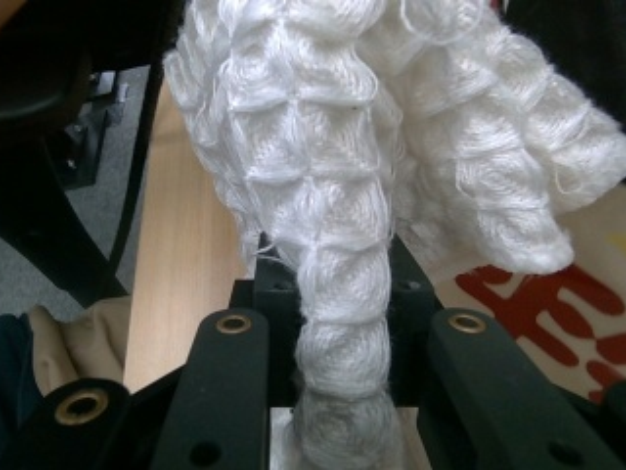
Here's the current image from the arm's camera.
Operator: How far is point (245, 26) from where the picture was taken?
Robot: 2.9in
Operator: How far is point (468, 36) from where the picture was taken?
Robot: 3.4in
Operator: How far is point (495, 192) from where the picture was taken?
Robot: 3.6in
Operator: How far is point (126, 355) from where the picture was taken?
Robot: 10.2in
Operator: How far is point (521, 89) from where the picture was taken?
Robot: 3.6in
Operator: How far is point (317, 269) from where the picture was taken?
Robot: 2.9in
